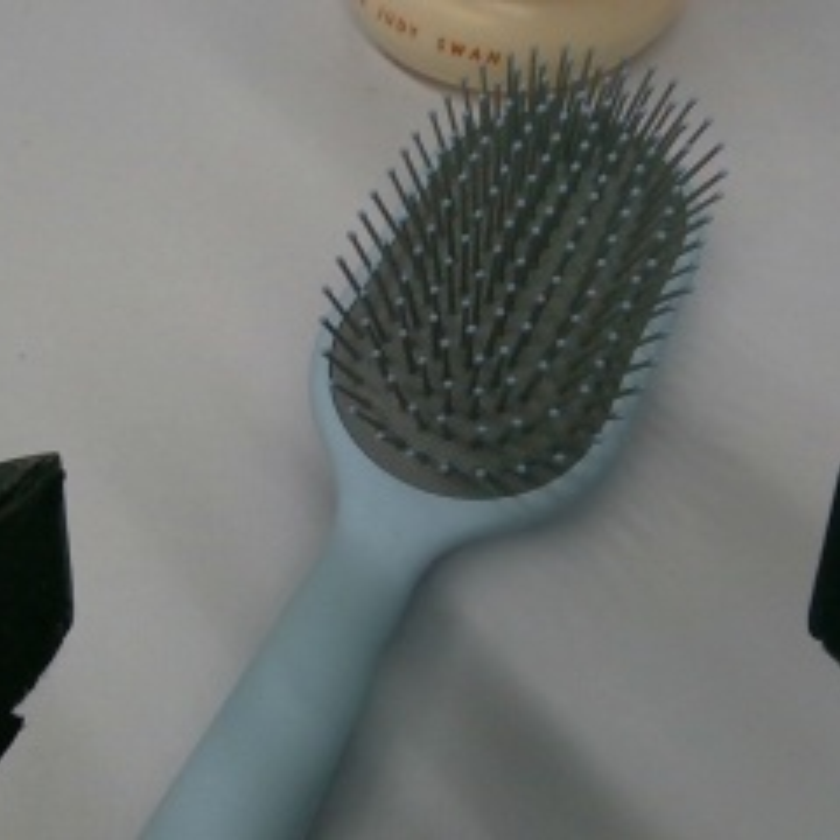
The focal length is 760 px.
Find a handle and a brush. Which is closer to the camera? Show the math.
Handle: at (253, 778), depth ≈ 13.3 cm
Brush: at (516, 267), depth ≈ 16.5 cm
Comparison: 13.3 < 16.5
Closer: handle
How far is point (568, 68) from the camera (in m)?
0.196
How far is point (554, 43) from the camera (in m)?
0.195
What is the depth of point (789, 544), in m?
0.164
